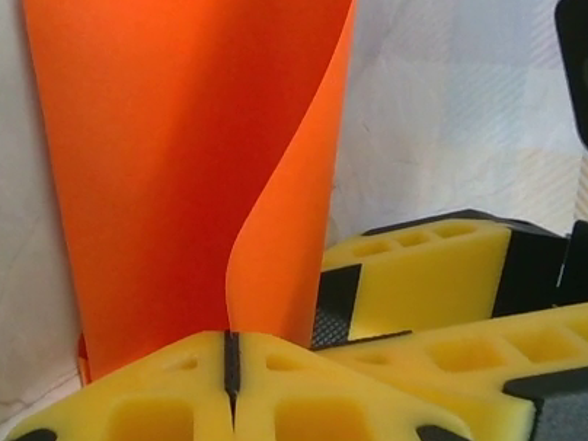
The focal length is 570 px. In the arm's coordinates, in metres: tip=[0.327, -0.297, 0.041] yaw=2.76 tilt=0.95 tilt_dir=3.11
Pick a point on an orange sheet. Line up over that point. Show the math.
Orange sheet: pixel (189, 88)
Going straight down, the gripper lands at: (172, 340)
Gap right in the picture ≈ 0.008 m
Gap up in the picture ≈ 0.044 m
Picture right, in the arm's axes = (cos(yaw), sin(yaw)) = (cos(2.76), sin(2.76)) = (-0.928, 0.372)
Picture up, in the arm's axes = (-sin(yaw), cos(yaw)) = (-0.372, -0.928)
Move = gap right * picture right + gap up * picture up = 0.008 * (-0.928, 0.372) + 0.044 * (-0.372, -0.928) = (-0.024, -0.038) m
Target = tip + move = (0.327, -0.297) + (-0.024, -0.038) = (0.303, -0.335) m
Length of the move = sqrt((-0.024)^2 + (-0.038)^2) = 0.045 m
Lined up already (within 0.02 m)? 0.045 >= 0.02, so no
